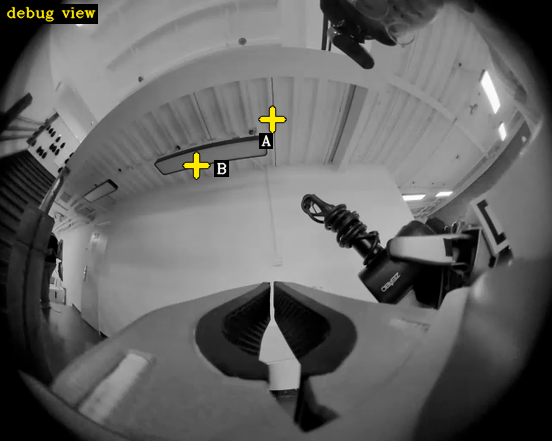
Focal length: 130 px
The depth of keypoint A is 122 cm.
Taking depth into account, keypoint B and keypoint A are 96 cm apart.
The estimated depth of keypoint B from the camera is 121 cm.
